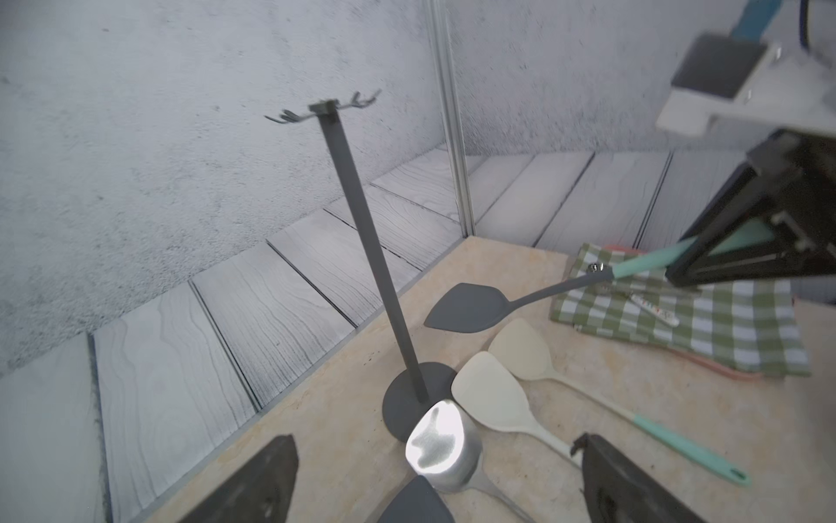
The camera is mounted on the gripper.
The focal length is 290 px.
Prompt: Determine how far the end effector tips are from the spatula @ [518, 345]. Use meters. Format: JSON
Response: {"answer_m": 0.428}

